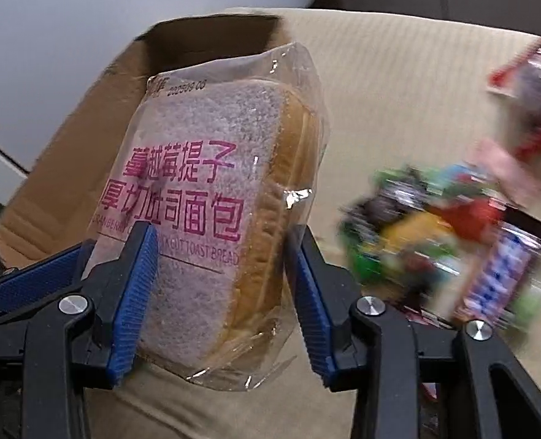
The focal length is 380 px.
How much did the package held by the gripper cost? The photo can't show what the package cost, so I can't tell.
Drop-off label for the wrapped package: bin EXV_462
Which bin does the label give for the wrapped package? The label gives bin EXV_462 for the wrapped package.
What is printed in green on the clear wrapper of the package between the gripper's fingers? The printing on the clear wrapper is pinkish-red, not green.
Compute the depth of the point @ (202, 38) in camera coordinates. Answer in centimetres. About 31.4 cm
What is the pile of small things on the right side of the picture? It is a blurry heap of small, colorful items that look like wrapped candies or snacks.
